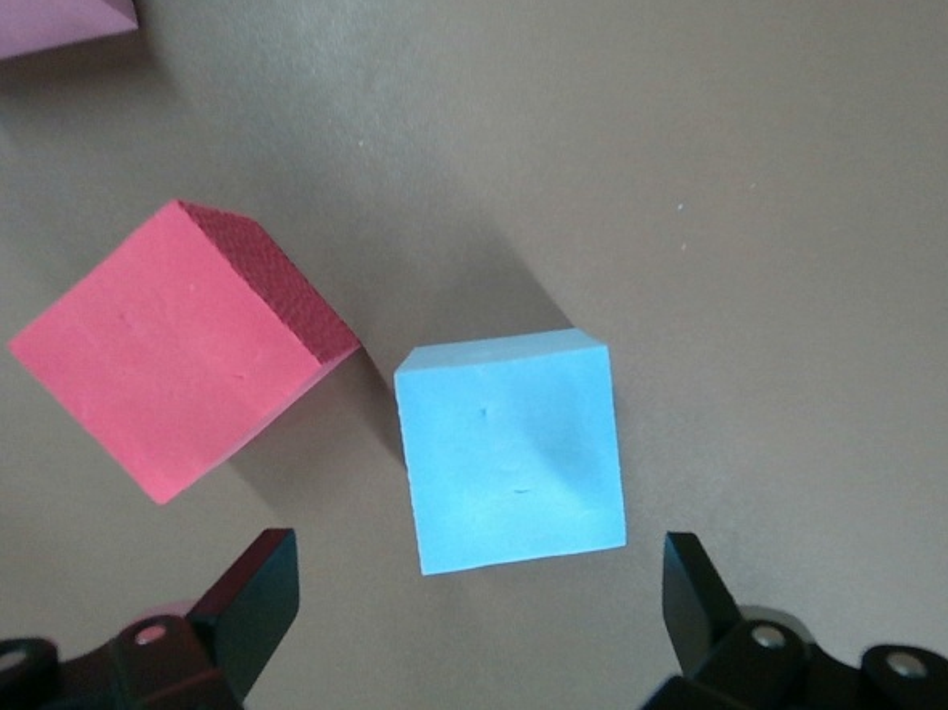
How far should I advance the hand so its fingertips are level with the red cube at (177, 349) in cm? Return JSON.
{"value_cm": 1}
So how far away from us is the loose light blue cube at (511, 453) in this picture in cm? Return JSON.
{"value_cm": 18}
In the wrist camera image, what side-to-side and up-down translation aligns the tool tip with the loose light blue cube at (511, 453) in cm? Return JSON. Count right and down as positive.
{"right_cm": 1, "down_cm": -3}
